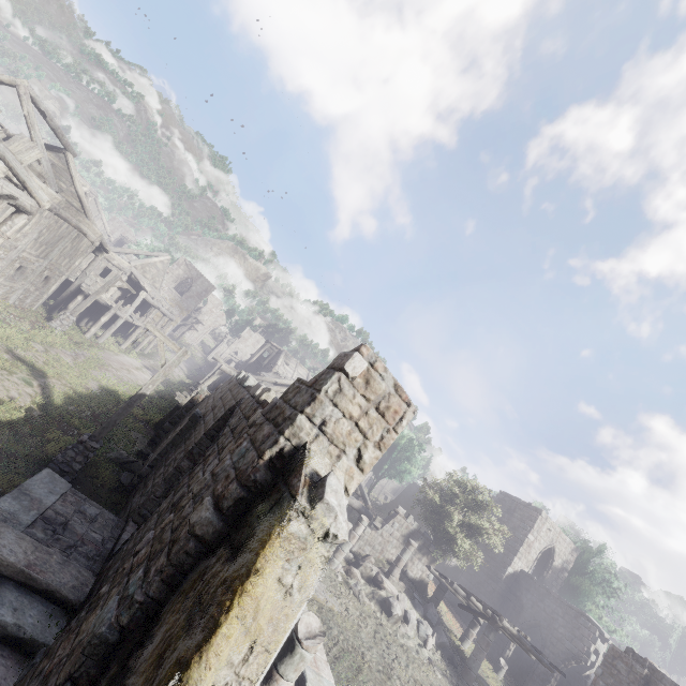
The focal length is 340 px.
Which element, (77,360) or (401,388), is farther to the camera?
(77,360)

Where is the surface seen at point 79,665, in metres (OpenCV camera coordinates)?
(-2.69, 3.29, 3.50)

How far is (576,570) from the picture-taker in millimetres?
29234

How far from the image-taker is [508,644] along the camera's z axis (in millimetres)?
23453

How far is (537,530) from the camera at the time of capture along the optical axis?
88.7ft

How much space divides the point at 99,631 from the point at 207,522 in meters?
1.41

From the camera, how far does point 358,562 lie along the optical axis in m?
17.8

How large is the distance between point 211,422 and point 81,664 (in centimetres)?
675

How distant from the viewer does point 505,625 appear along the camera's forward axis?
15852 mm

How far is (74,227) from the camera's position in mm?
18453

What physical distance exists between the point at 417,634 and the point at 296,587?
17023 millimetres

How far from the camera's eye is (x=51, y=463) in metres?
9.32

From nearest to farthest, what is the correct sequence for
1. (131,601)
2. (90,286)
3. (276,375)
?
(131,601) < (90,286) < (276,375)

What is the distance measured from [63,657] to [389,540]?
20.3m

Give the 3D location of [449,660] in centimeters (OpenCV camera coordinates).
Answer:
(508, 1513, 1633)

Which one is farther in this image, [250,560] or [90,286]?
[90,286]

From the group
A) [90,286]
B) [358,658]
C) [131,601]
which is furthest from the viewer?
[90,286]

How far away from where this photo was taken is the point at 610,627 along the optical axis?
2839 cm

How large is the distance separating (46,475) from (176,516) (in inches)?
234

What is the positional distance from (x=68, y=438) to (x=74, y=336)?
1384 cm

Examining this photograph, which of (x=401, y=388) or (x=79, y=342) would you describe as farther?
(x=79, y=342)

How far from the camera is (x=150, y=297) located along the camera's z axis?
29562 mm

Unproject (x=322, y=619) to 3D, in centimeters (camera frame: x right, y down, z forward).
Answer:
(-77, 1015, 1262)
